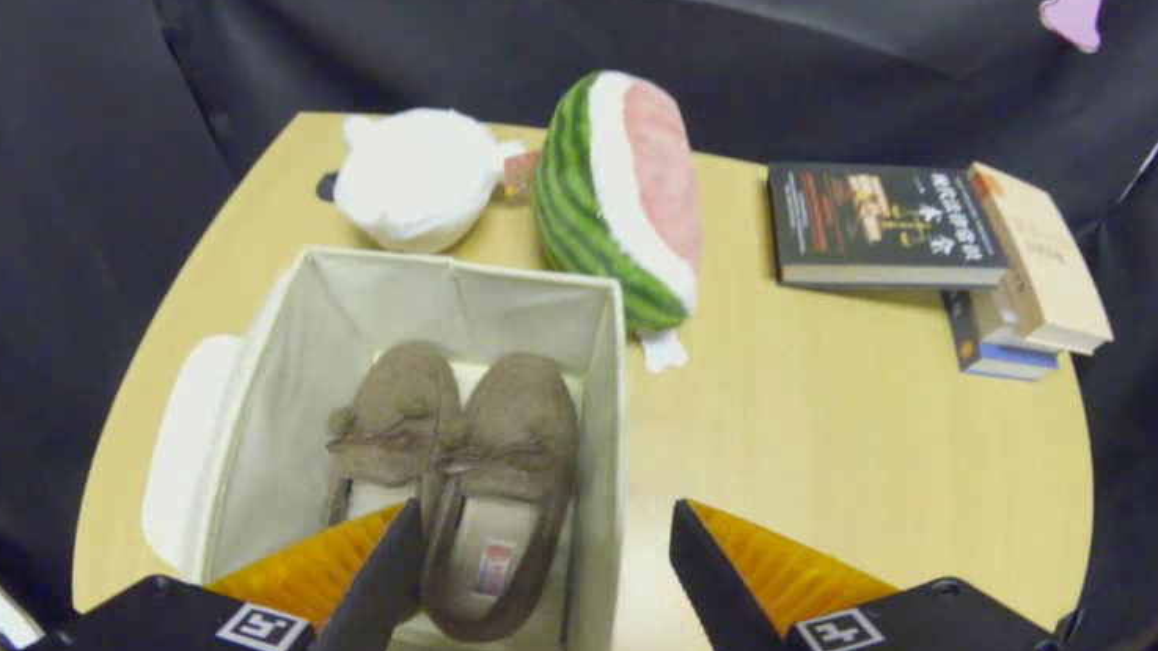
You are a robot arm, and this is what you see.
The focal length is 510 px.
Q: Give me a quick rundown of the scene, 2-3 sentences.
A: A light wooden table holds an open fabric bin with a pair of slip-on shoes inside. Behind the bin are a round white plush and a watermelon plush, and a few books are piled on the right. Two gripper fingers reach in from the bottom edge.
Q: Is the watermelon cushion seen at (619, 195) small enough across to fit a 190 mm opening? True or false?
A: true
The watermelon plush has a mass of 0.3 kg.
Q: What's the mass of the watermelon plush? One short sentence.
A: The watermelon plush has a mass of 0.3 kg.
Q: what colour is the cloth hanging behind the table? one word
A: Black
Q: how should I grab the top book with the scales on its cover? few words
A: Grip firmly by the spine, keep it closed
